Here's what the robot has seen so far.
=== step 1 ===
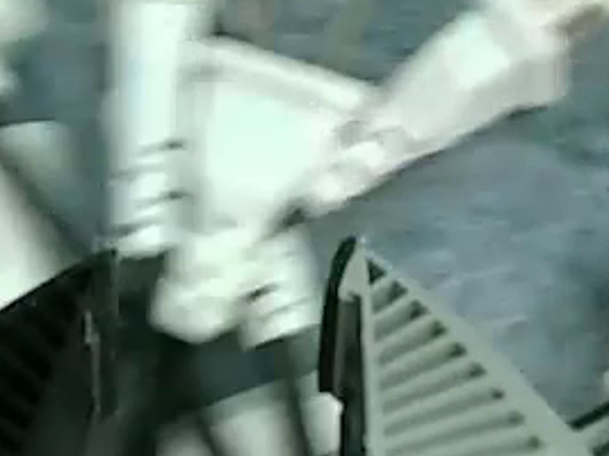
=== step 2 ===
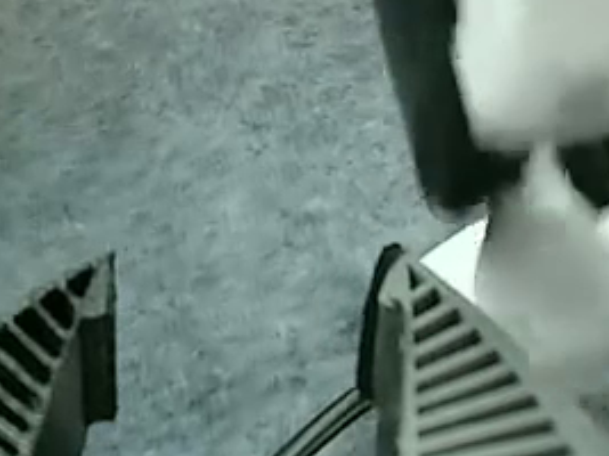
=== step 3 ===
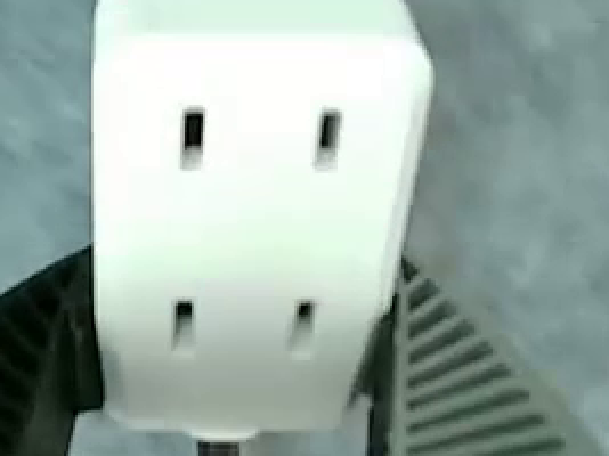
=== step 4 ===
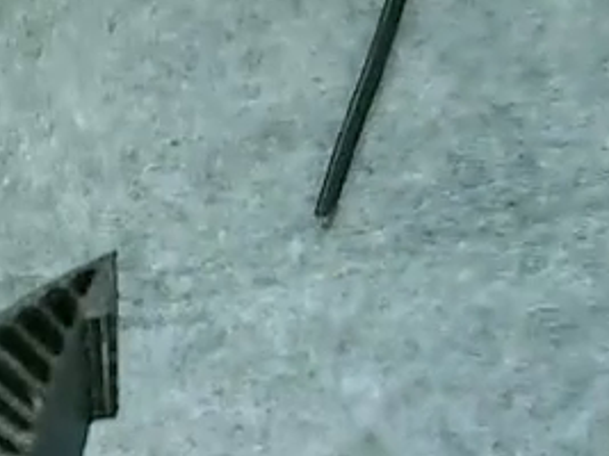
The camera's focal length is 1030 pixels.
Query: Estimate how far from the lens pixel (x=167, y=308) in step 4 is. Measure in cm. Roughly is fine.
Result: roughly 24 centimetres
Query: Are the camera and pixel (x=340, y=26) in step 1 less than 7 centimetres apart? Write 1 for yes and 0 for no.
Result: 0
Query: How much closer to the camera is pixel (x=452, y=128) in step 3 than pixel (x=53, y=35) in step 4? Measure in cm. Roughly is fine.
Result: 14 centimetres
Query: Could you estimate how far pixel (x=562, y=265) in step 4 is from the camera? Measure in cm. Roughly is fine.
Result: roughly 23 centimetres
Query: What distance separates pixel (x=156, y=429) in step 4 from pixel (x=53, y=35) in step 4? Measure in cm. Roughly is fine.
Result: roughly 10 centimetres
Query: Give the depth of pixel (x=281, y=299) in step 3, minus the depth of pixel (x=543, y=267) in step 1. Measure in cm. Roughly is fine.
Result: -4 centimetres
